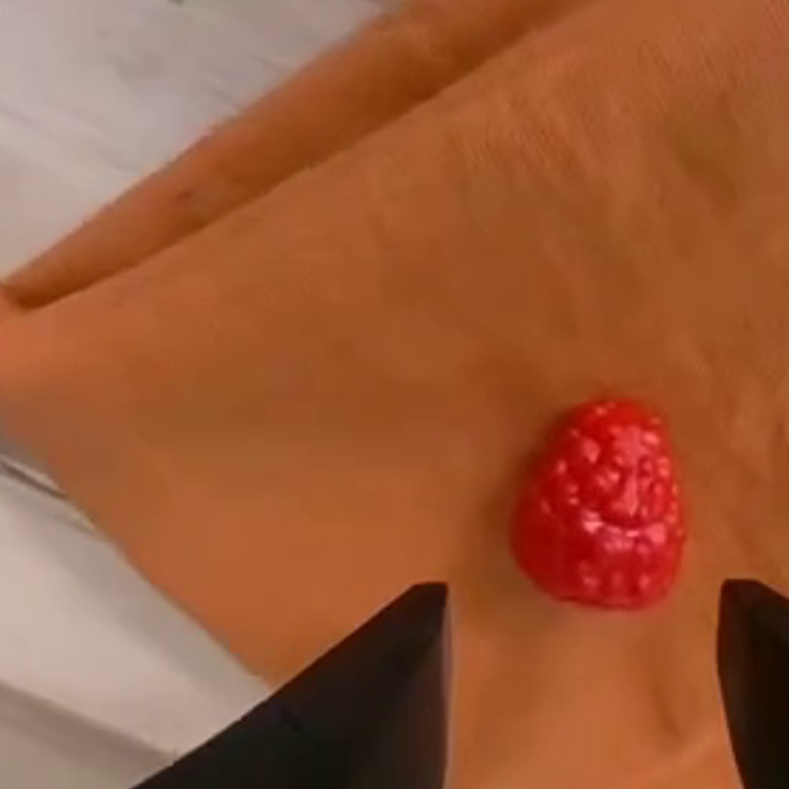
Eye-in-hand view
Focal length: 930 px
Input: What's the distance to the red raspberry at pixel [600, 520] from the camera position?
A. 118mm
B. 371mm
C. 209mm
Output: A
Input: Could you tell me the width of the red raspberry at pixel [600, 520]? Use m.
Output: 0.021m
